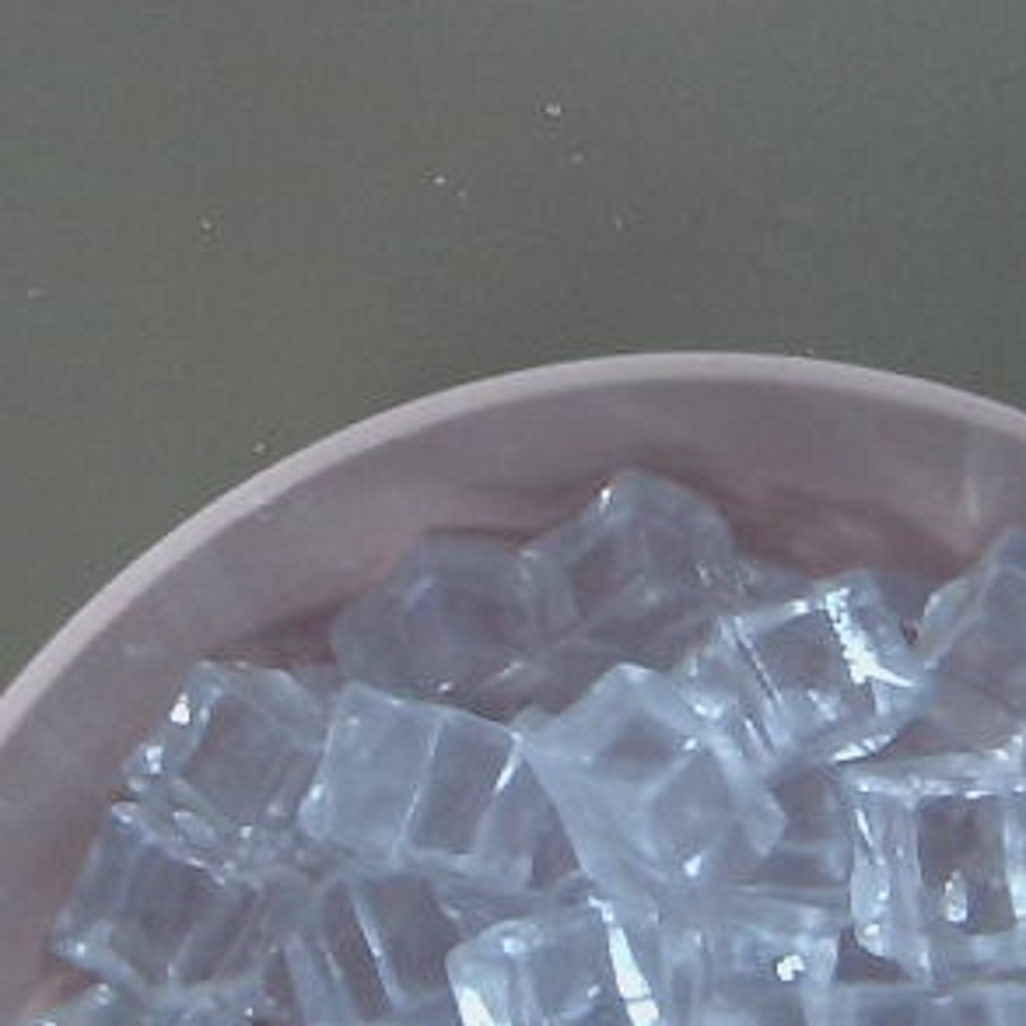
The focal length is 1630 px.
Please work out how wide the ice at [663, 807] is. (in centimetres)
Approx. 2.4 cm
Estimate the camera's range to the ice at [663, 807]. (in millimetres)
Approx. 207 mm
